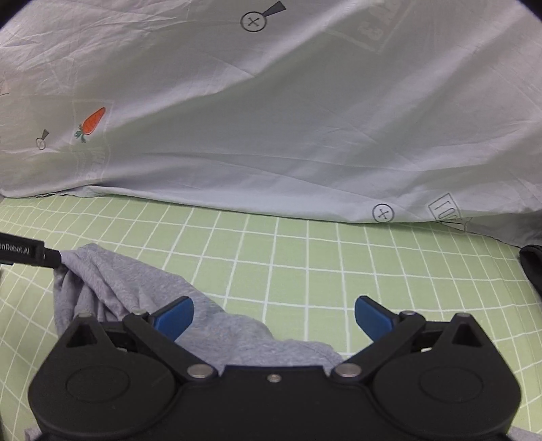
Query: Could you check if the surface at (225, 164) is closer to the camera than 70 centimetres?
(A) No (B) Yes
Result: B
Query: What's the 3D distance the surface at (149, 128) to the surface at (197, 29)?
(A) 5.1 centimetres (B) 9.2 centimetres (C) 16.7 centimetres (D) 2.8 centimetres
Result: C
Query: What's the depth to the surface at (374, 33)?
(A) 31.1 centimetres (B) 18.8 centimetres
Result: B
